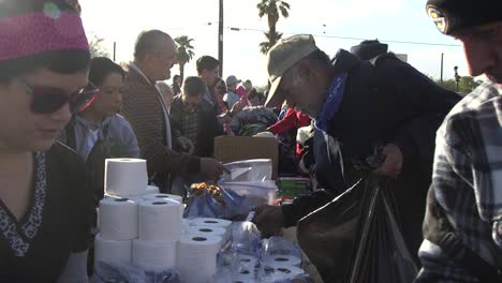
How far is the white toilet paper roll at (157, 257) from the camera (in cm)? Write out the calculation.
Opposite edges: (132, 255), (176, 255)
True size: about 17.4 cm
Apparent size = 176 - 132 = 44 px
Focal length: about 500 px
Depth = focal length * true size / apparent size = 500 * 17.4 / 44 = 197.7 cm
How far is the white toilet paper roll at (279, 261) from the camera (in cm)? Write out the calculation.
Opposite edges: (263, 261), (301, 261)
True size: about 18.5 cm
Apparent size = 301 - 263 = 38 px
Depth = focal length * true size / apparent size = 500 * 18.5 / 38 = 243.4 cm
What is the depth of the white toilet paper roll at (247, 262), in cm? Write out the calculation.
Opposite edges: (238, 258), (258, 262)
True size: about 9.3 cm
Apparent size = sqrt((258 - 238)^2 + (262 - 258)^2) = 20 px
Depth = focal length * true size / apparent size = 500 * 9.3 / 20 = 232.5 cm
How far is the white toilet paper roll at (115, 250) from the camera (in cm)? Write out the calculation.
Opposite edges: (94, 248), (132, 248)
True size: about 15.0 cm
Apparent size = 132 - 94 = 38 px
Depth = focal length * true size / apparent size = 500 * 15.0 / 38 = 197.4 cm
